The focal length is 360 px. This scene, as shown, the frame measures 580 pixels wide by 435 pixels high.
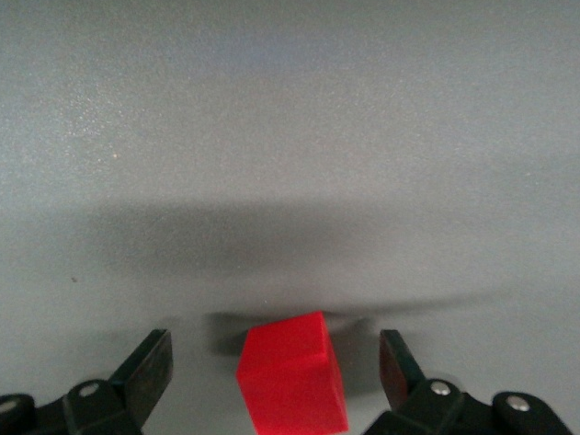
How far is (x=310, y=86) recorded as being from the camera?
5.48 inches

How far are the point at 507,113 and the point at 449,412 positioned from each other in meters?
0.11

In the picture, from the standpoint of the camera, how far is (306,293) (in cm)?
15.2

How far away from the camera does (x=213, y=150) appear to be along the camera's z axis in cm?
14.4

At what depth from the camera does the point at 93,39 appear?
0.14 meters

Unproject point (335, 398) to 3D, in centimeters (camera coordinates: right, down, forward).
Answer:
(1.6, 6.3, 12.4)

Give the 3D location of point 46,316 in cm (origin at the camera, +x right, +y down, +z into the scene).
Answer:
(-10.9, 4.4, 15.8)

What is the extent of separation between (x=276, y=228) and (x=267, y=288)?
0.03 m

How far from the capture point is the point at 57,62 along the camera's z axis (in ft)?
0.46

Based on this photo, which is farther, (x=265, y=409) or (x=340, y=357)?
(x=340, y=357)

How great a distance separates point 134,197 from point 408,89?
0.12 m

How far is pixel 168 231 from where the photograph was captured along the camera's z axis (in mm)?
150

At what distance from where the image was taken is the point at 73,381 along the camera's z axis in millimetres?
162

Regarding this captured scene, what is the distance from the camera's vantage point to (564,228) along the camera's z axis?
14.4 centimetres

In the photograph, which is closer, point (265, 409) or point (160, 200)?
point (265, 409)

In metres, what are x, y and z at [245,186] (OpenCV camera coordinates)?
(-0.018, -0.013, 0.146)

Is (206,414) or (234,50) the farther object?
(206,414)

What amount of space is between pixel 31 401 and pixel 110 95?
4.31 inches

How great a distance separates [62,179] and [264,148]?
8.6cm

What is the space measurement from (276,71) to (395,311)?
0.363ft

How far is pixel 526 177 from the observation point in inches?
5.59
